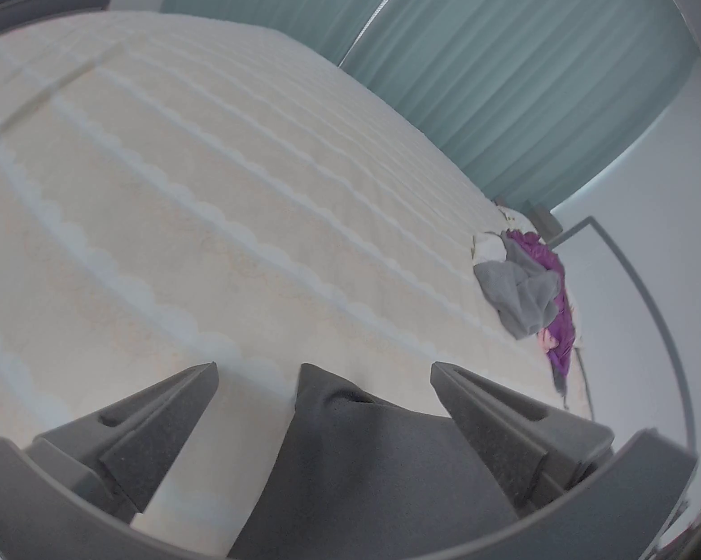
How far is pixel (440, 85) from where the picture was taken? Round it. 99 cm from the camera.
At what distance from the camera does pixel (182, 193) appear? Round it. It's 14 cm away.
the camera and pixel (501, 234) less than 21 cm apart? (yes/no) no
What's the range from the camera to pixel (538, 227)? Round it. Roughly 133 cm.
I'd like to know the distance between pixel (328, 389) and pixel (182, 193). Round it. 17 cm or so.
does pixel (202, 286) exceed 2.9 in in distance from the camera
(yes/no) yes
